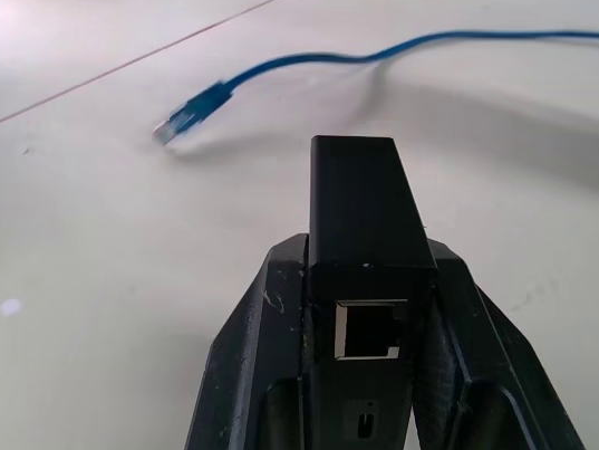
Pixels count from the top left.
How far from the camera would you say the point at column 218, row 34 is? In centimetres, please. 29.4 cm
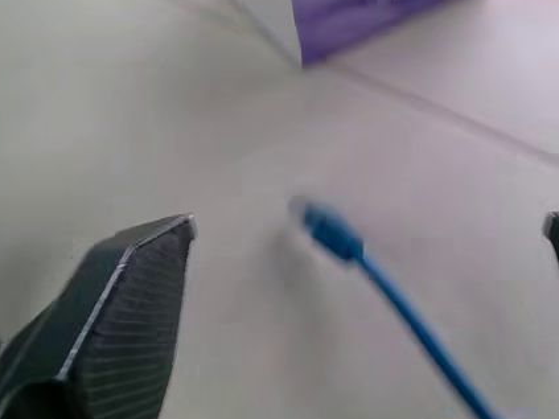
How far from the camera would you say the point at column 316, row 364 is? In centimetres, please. 16.1 cm
